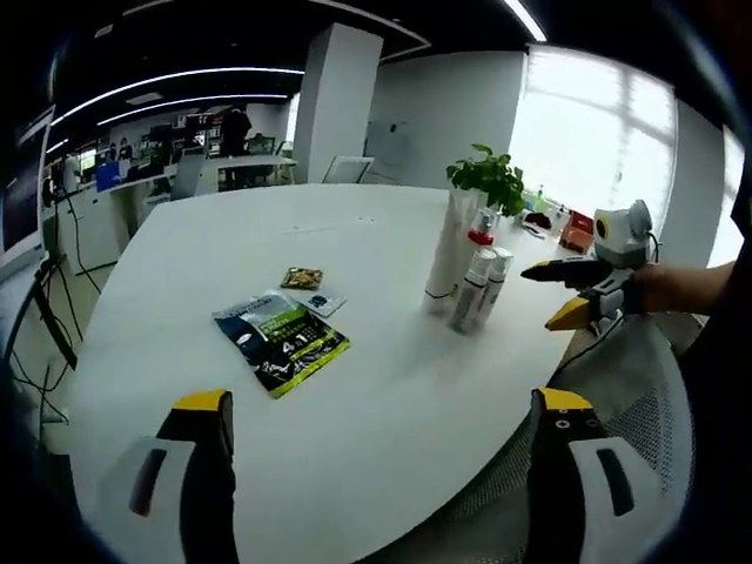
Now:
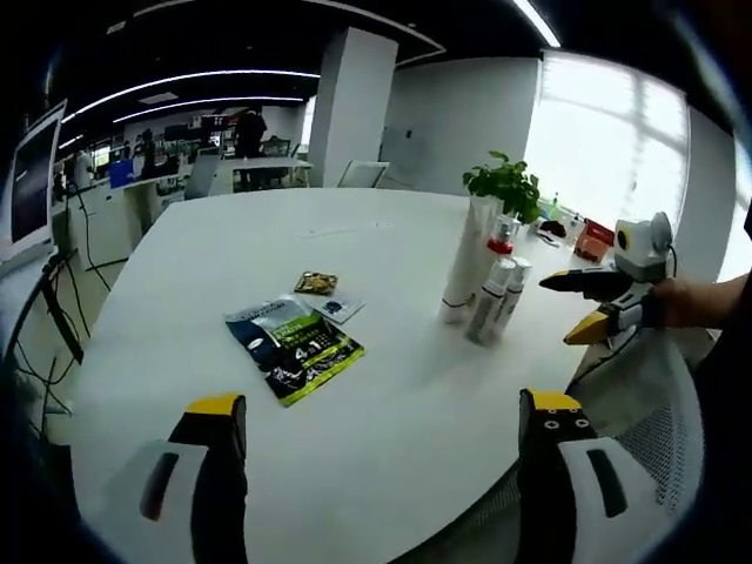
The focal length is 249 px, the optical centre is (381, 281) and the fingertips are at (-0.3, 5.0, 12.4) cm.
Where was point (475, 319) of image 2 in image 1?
[458, 309]
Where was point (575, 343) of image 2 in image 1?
[557, 329]
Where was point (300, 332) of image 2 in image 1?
[287, 326]
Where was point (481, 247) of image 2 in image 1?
[462, 238]
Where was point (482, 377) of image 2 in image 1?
[466, 366]
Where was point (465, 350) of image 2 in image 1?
[449, 340]
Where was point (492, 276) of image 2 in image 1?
[473, 266]
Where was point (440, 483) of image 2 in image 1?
[427, 471]
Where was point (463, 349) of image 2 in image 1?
[446, 339]
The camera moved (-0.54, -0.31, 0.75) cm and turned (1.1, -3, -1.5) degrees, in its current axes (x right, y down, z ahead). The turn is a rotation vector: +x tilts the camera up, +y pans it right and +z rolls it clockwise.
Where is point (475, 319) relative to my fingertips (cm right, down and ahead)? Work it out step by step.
Same point in image 1: (458, 309)
Lens distortion: small
With the camera's turn undone = (458, 309) rotated by (-1.1, 3, 1.5) degrees = (472, 317)
Disparity in x = 472 - 475 = -3 px, too small to triangulate
Depth by eye ~ 31.8 cm
Right of the camera ~ 12.7 cm
Down from the camera ~ 5.0 cm
From the fingertips = (right, down, depth) - fingertips = (12.7, 5.0, 31.8) - (-0.3, 5.0, 12.4) = (13.0, 0.0, 19.4) cm
Between the fingers? no
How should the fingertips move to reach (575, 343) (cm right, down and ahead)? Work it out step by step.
Same point in image 1: (557, 329)
Lens distortion: too large to triangulate
Depth by eye ~ 18.2 cm
Right of the camera ~ 18.8 cm
Down from the camera ~ 6.0 cm
From the fingertips = (right, down, depth) - fingertips = (18.8, 6.0, 18.2) - (-0.3, 5.0, 12.4) = (19.1, 1.0, 5.8) cm
Between the fingers? no
